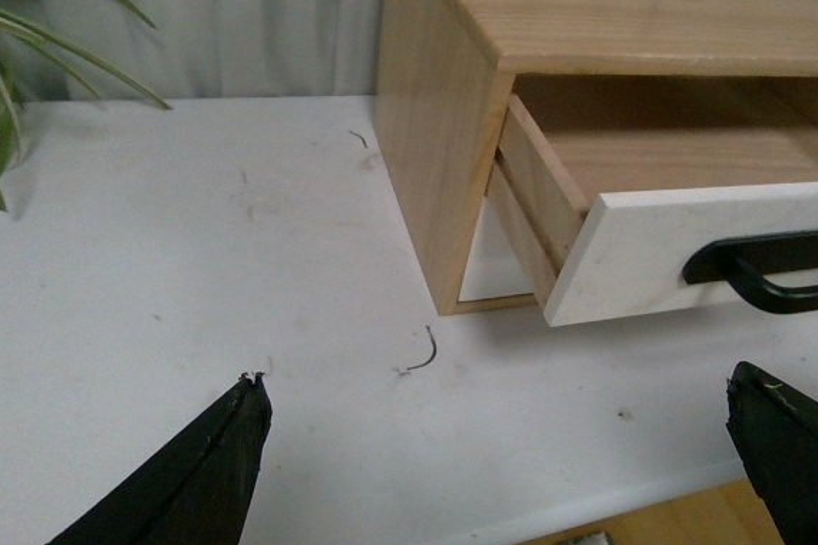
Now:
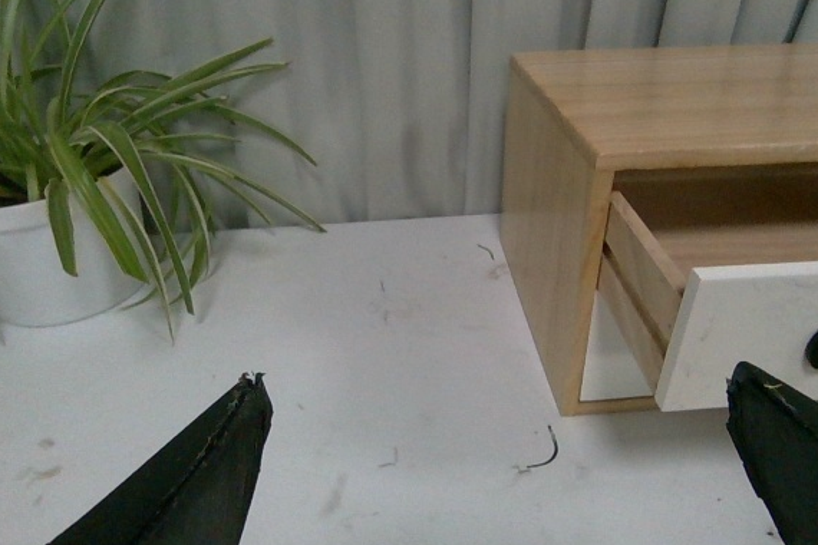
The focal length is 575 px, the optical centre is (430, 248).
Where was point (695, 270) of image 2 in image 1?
[601, 196]
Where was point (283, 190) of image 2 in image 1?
[113, 55]
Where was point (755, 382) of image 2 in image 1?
on the gripper
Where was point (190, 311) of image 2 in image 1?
[0, 206]
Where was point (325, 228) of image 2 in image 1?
[169, 105]
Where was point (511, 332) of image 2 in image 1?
[387, 228]
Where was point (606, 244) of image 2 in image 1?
[499, 150]
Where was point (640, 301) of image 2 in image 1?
[535, 216]
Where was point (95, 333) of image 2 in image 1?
out of view
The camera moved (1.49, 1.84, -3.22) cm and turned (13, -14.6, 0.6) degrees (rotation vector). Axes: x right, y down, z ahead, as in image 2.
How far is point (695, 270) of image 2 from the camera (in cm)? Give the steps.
Match in image 1: (601, 196)
Lens distortion: small
With the camera's turn undone = (601, 196) rotated by (-13, 14.6, -0.6) degrees = (780, 327)
Disparity in x = 780 - 695 = 85 px
Pixels from centre = 780 - 430 = 350 px
Depth = (focal length * move right - pixels from centre * move ahead) / disparity = (575 * 1.49 - 350 * (-3.22)) / 85 = (856.75 - (-1127)) / 85 = 1983.75 / 85 = 23.3 cm
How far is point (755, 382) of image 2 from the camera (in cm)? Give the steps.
Match in image 1: it moves with the camera, so can't triangulate
Estimated depth ~ 9.2 cm
